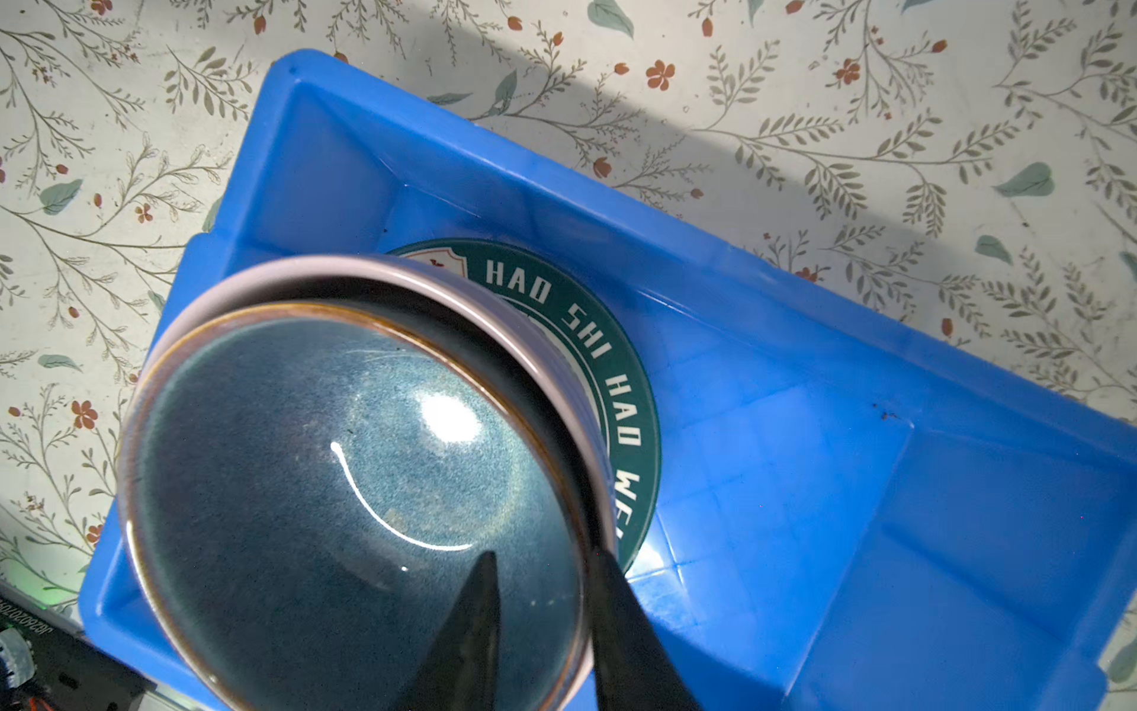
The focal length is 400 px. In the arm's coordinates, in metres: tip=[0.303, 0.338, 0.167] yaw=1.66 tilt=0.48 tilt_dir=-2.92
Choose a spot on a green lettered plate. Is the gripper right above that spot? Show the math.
Green lettered plate: at (640, 369)
Going straight down, the gripper lands at: (560, 435)
Error right in the picture ≈ 0.040 m
Error up in the picture ≈ 0.041 m
Picture right, in the arm's axes = (cos(yaw), sin(yaw)) = (cos(1.66), sin(1.66)) = (-0.089, 0.996)
Picture up, in the arm's axes = (-sin(yaw), cos(yaw)) = (-0.996, -0.089)
Move = error right * picture right + error up * picture up = 0.040 * (-0.089, 0.996) + 0.041 * (-0.996, -0.089) = (-0.044, 0.036) m
Target = tip + move = (0.303, 0.338) + (-0.044, 0.036) = (0.259, 0.374) m
Length of the move = sqrt((-0.044)^2 + 0.036^2) = 0.057 m
Lined up (within 0.02 m)? 0.057 >= 0.02, so no
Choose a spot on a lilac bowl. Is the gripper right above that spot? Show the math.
Lilac bowl: at (581, 406)
Going straight down, the gripper lands at: (560, 435)
Error right in the picture ≈ 0.009 m
Error up in the picture ≈ 0.035 m
Picture right, in the arm's axes = (cos(yaw), sin(yaw)) = (cos(1.66), sin(1.66)) = (-0.089, 0.996)
Picture up, in the arm's axes = (-sin(yaw), cos(yaw)) = (-0.996, -0.089)
Move = error right * picture right + error up * picture up = 0.009 * (-0.089, 0.996) + 0.035 * (-0.996, -0.089) = (-0.036, 0.006) m
Target = tip + move = (0.303, 0.338) + (-0.036, 0.006) = (0.267, 0.344) m
Length of the move = sqrt((-0.036)^2 + 0.006^2) = 0.036 m
Lined up (within 0.02 m)? 0.036 >= 0.02, so no
